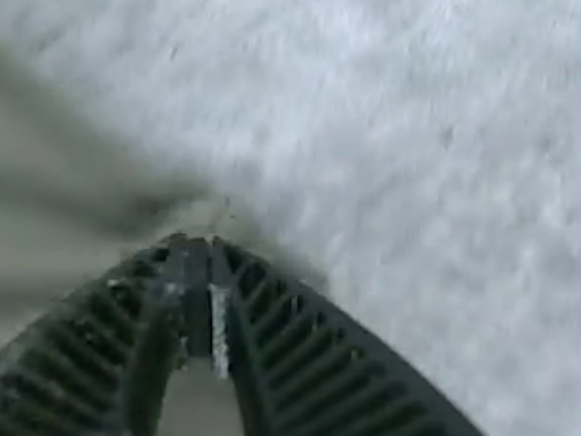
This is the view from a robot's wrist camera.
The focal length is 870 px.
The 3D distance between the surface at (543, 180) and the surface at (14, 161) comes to 0.110 meters.
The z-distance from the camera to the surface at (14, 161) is 0.159 meters.
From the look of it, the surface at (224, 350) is 0.123 meters from the camera.
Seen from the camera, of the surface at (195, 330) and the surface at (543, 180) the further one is the surface at (543, 180).
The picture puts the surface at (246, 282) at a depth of 0.125 meters.
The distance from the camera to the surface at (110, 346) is 0.107 meters.
